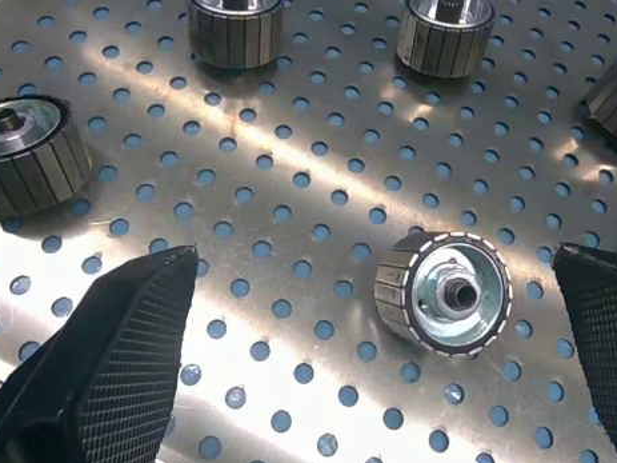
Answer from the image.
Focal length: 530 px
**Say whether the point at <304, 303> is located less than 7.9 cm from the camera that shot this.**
No.

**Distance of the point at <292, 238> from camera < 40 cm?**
Yes.

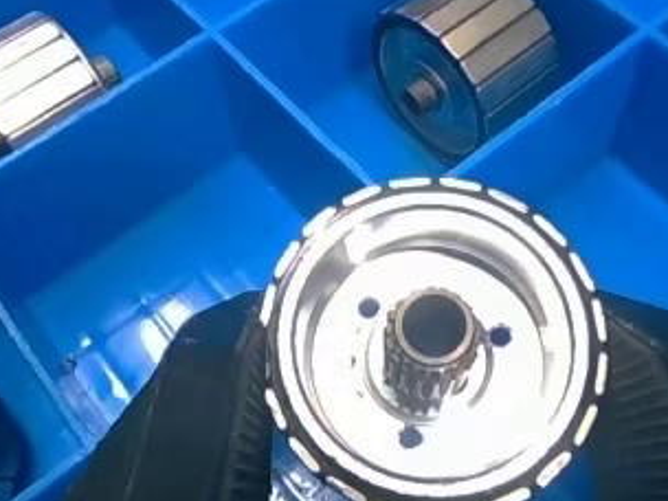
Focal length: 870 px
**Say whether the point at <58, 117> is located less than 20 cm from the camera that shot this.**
Yes.

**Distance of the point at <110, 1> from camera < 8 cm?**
No.

